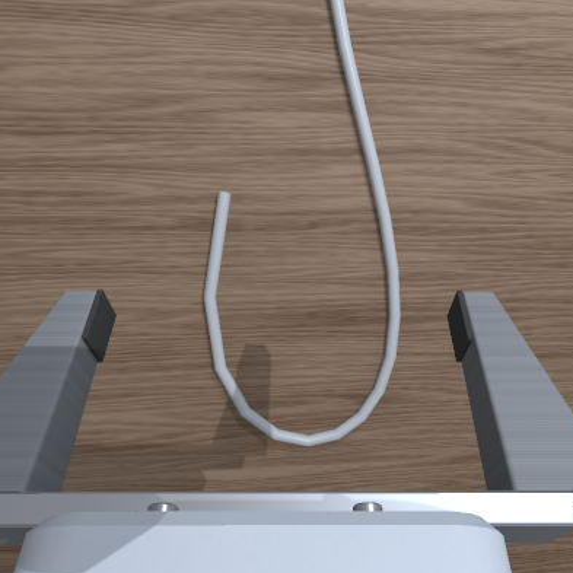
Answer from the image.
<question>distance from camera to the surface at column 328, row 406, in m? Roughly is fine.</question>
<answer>0.31 m</answer>
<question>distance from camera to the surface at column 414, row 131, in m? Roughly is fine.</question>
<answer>0.27 m</answer>
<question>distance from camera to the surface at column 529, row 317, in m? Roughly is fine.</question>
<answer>0.30 m</answer>
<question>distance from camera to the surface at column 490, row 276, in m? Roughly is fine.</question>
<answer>0.30 m</answer>
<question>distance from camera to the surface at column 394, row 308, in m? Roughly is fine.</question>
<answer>0.29 m</answer>
